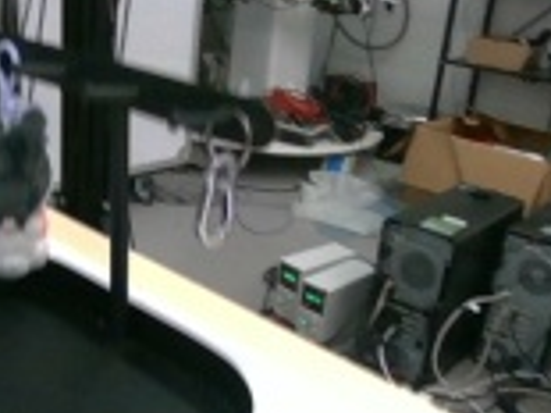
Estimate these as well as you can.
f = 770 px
### How far back from the lens is the surface at (531, 247)? Tell me briefly.
Maybe 5.6ft.

### Which of these is closer to the viewer: the surface at (431, 286) or the surface at (311, 240)? Tell me briefly.
That would be the surface at (431, 286).

### Find the distance between the surface at (414, 197) and the camera. Tell me briefly.
9.5ft or so.

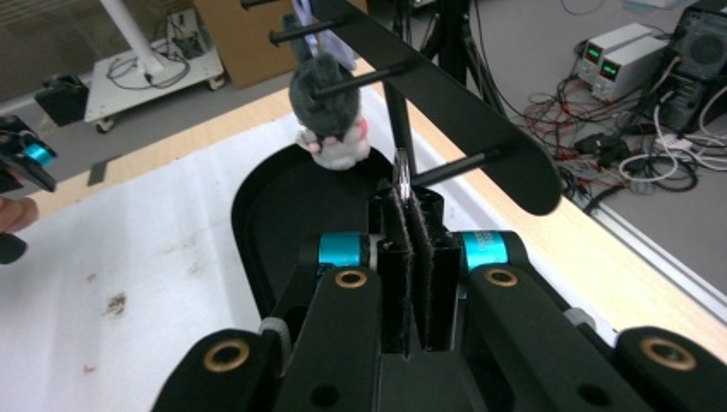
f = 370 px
### How far back from the lens is the surface at (412, 258)? Tell me briefly.
Maybe 0.3ft.

### Which of these is closer to the viewer: the surface at (621, 105) or the surface at (441, 282)? Tell me briefly.
That would be the surface at (441, 282).

### Find the distance between the surface at (484, 357) and the camera. Tell me briefly.
0.2ft or so.

